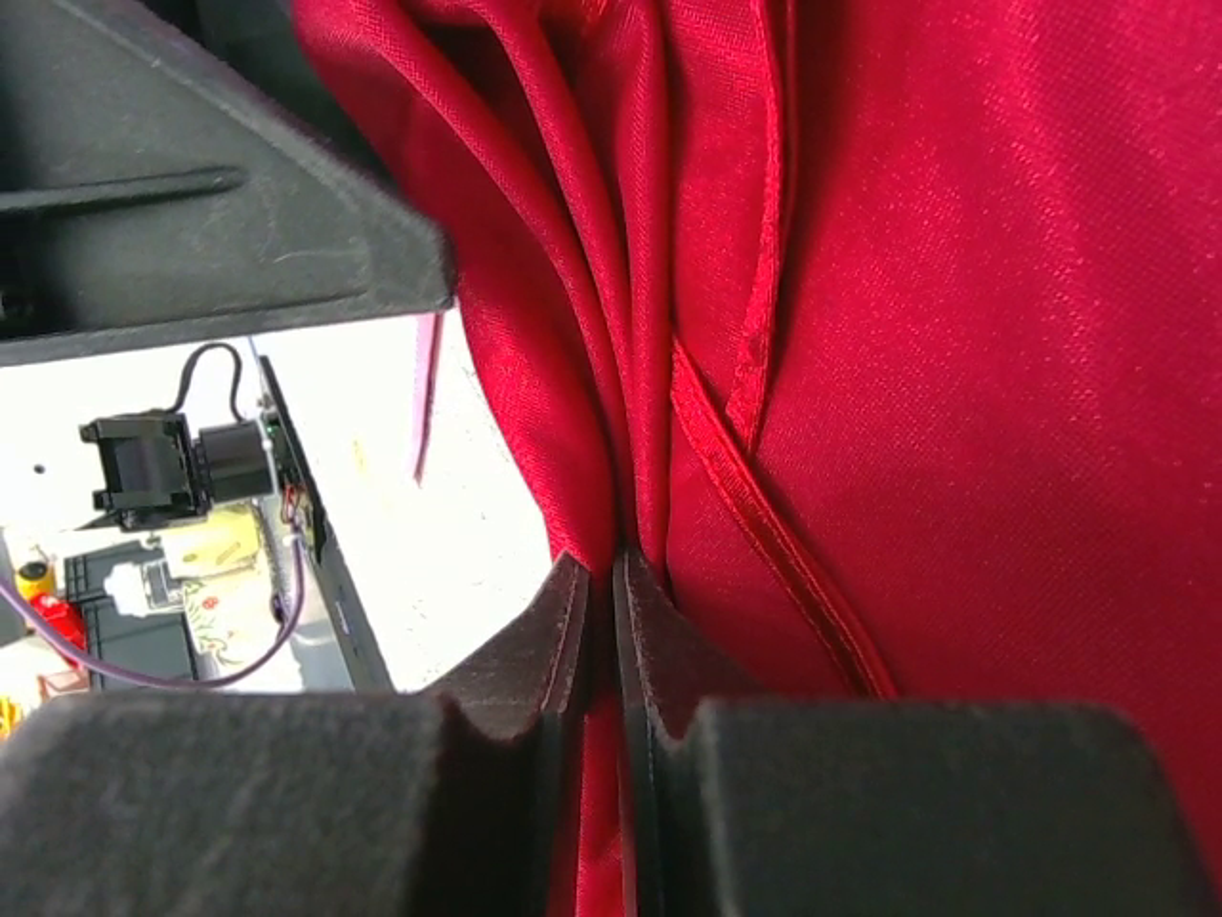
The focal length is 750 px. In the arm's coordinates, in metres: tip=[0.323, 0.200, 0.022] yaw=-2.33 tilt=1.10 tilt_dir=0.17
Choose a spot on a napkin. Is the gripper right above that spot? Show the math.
Napkin: at (955, 287)
Spot straight below the gripper: (643, 553)
Gap right in the picture ~ 0.060 m
Gap up in the picture ~ 0.057 m
Picture right, in the arm's axes = (cos(yaw), sin(yaw)) = (cos(-2.33), sin(-2.33)) = (-0.688, -0.725)
Picture up, in the arm's axes = (-sin(yaw), cos(yaw)) = (0.725, -0.688)
Move = gap right * picture right + gap up * picture up = 0.060 * (-0.688, -0.725) + 0.057 * (0.725, -0.688) = (0.000, -0.083) m
New position = tip + move = (0.323, 0.200) + (0.000, -0.083) = (0.323, 0.117) m
Distance to move = sqrt(0.000**2 + (-0.083)**2) = 0.083 m
Lined up (within 0.02 m)? 0.083 >= 0.02, so no
